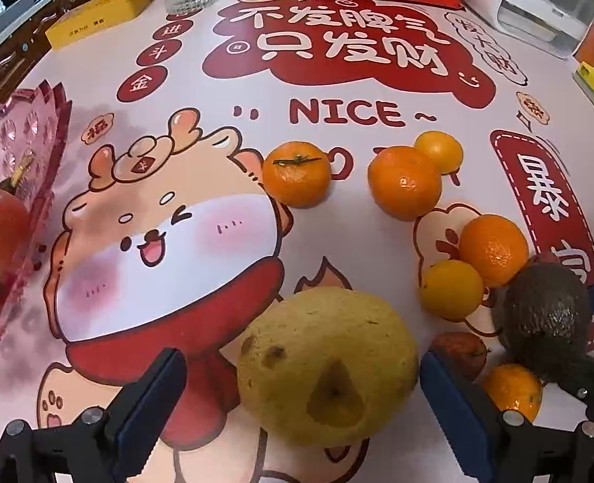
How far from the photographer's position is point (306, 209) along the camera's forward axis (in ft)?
0.623

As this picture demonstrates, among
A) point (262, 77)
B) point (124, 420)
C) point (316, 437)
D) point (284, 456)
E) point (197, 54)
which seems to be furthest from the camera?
point (197, 54)

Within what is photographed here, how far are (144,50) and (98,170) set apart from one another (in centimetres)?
20.0

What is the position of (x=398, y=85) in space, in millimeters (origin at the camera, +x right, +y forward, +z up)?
(94, 255, 148)

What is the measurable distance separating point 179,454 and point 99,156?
227mm

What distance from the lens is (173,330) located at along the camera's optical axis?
0.155 metres

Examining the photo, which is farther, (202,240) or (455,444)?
(202,240)

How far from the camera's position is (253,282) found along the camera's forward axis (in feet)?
0.553

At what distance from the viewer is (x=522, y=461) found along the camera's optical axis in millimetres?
44

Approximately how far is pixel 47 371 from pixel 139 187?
0.468 feet

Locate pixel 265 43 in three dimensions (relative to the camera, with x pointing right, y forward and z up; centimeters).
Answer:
(-3.4, 28.6, 21.5)

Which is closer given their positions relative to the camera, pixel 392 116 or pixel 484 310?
pixel 484 310

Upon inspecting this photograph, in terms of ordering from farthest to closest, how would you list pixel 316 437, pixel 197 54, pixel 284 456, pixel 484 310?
pixel 197 54
pixel 484 310
pixel 284 456
pixel 316 437

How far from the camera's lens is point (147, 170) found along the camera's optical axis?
205mm

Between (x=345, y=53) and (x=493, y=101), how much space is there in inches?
6.51

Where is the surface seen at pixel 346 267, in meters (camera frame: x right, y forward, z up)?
(0.028, 0.174, -0.014)

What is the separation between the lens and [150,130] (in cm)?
22.5

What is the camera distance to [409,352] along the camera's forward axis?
103 mm

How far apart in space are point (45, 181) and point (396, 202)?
19.2 cm

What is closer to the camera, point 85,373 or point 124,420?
point 124,420

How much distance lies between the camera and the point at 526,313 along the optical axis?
0.391 ft

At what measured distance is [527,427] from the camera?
0.055 m

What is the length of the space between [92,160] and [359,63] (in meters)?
0.261
